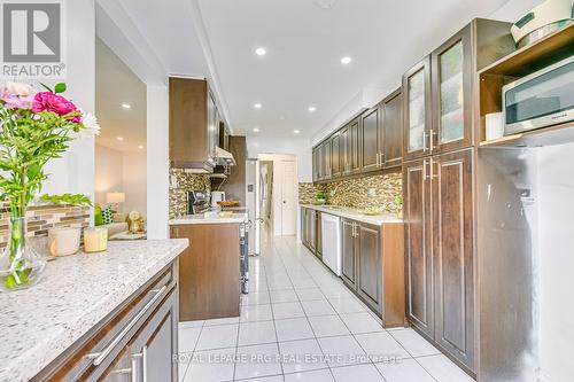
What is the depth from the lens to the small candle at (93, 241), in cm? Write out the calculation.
Edges: (95, 226), (95, 252)
True span across the line of sight ≈ 11.6 cm
Span in pixels = 252 - 226 = 26 px
Focal length ≈ 250 px
Distance = focal length · true span / span in pixels = 250 · 11.6 / 26 = 111.5 cm
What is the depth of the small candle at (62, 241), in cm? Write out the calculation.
Edges: (47, 241), (80, 241)
True span across the line of sight ≈ 13.5 cm
Span in pixels = 80 - 47 = 33 px
Distance = focal length · true span / span in pixels = 250 · 13.5 / 33 = 102.3 cm
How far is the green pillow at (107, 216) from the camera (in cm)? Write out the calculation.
Edges: (107, 206), (107, 224)
True span across the line of sight ≈ 41.9 cm
Span in pixels = 224 - 206 = 18 px
Distance = focal length · true span / span in pixels = 250 · 41.9 / 18 = 581.9 cm
